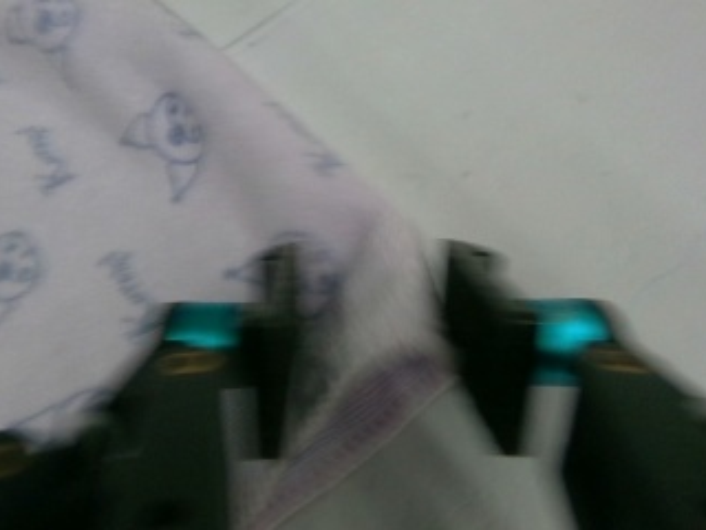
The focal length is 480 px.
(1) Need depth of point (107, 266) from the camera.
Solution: 0.118 meters
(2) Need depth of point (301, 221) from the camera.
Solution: 0.106 meters
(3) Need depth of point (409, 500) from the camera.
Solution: 0.082 meters
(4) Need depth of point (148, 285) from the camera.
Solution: 0.114 meters
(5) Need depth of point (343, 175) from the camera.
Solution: 0.110 meters
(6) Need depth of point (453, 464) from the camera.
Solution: 0.083 meters
